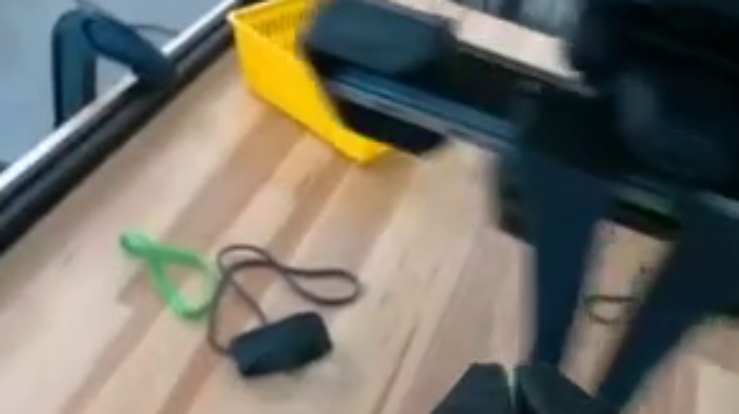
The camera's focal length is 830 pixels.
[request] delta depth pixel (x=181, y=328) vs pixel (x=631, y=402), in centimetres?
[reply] 28.5
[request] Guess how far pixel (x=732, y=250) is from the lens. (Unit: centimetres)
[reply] 16.7
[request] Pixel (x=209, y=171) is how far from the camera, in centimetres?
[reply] 57.0
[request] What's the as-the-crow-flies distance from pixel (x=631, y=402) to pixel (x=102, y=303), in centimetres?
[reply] 35.3
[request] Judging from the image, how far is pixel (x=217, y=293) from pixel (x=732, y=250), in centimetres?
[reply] 36.0
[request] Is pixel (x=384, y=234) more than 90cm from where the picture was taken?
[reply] no
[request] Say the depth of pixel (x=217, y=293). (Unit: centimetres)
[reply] 48.5
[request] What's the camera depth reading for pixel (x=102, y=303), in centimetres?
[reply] 46.3
